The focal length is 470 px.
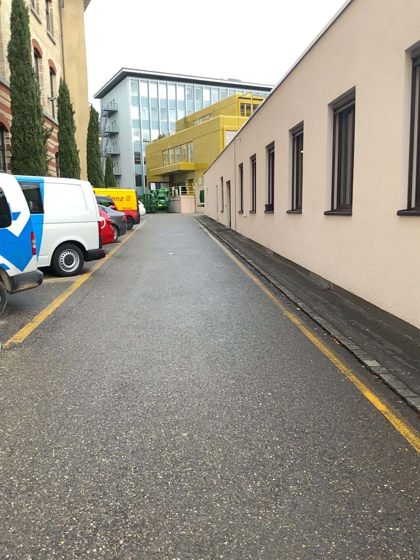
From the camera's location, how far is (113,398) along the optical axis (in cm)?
356

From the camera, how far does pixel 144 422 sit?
10.5 feet

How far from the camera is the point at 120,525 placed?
2227mm

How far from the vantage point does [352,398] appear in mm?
3648

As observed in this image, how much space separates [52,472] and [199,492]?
85 centimetres

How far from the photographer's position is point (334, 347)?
4.82 metres

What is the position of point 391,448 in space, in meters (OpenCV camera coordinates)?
(1.15, 1.10, 2.93)

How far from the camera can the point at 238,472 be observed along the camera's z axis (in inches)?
104

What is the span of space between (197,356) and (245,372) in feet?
1.82

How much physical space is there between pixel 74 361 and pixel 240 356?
1551 millimetres

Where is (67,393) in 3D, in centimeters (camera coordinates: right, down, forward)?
(-110, 93, 362)

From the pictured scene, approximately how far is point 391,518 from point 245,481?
2.47 feet

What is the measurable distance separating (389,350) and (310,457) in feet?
7.33

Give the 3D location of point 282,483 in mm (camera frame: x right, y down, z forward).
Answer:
(401, 1150, 2553)

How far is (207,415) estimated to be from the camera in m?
3.31

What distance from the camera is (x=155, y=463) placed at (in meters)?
2.72

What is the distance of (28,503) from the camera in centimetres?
236

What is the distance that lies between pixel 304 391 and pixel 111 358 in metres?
1.80
